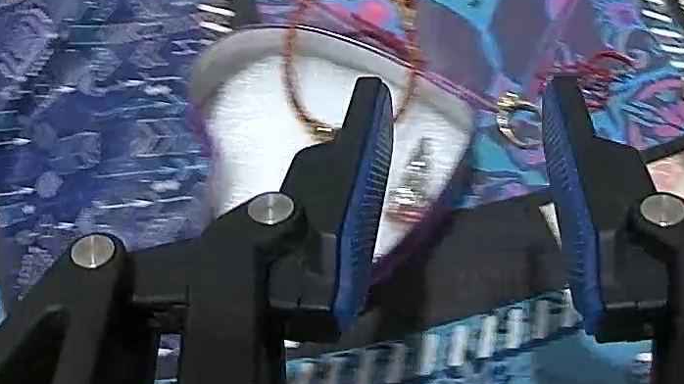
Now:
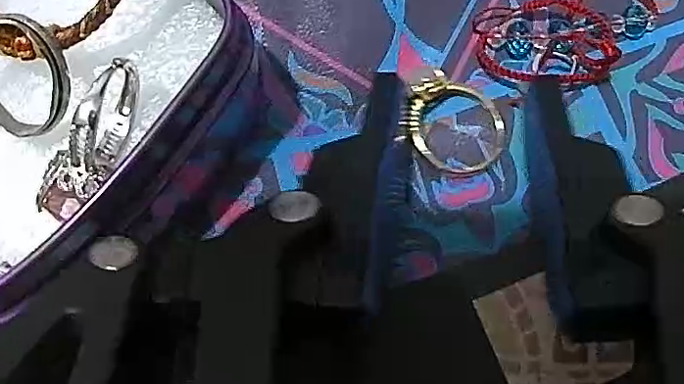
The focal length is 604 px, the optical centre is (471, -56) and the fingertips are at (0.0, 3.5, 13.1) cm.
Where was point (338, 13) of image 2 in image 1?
[466, 66]
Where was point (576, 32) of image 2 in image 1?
[590, 79]
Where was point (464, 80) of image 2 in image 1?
[532, 101]
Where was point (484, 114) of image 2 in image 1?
[542, 118]
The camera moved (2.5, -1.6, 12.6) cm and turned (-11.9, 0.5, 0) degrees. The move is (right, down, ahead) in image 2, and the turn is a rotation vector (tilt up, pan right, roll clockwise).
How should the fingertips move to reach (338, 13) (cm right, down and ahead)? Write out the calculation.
Match in image 1: (466, 66)
Lens distortion: small
With the camera's turn undone = (466, 66) rotated by (11.9, -0.5, 0) degrees = (461, -61)
Disparity in x = 461 - 338 = 123 px
Pixels from centre = 461 - 471 = -10 px
Depth = (focal length * move right - pixels from centre * move ahead) / disparity = (604 * 2.5 - (-10) * 12.6) / 123 = (1510 - (-126)) / 123 = 1636 / 123 = 13.3 cm
Right of the camera = (x - centre x) * depth / focal length = (338 - 471) * 13.3 / 604 = -2.9 cm
Down from the camera = (y - centre y) * depth / focal length = (13 - (-56)) * 13.3 / 604 = 1.5 cm
From the fingertips = (right, down, depth) - fingertips = (-2.9, 1.5, 13.3) - (0.0, 3.5, 13.1) = (-2.9, -2.0, 0.2) cm
Would the fingertips close on that exact spot? maybe
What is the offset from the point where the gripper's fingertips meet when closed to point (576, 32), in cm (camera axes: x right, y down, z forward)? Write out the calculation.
Match in image 1: (590, 79)
Lens distortion: too large to triangulate
Depth ~ 13.8 cm
Right of the camera = (x - centre x) * depth / focal length = (576 - 471) * 13.8 / 604 = 2.4 cm
Down from the camera = (y - centre y) * depth / focal length = (32 - (-56)) * 13.8 / 604 = 2.0 cm
From the fingertips = (right, down, depth) - fingertips = (2.4, 2.0, 13.8) - (0.0, 3.5, 13.1) = (2.4, -1.5, 0.7) cm
Would the fingertips close on that exact spot? maybe
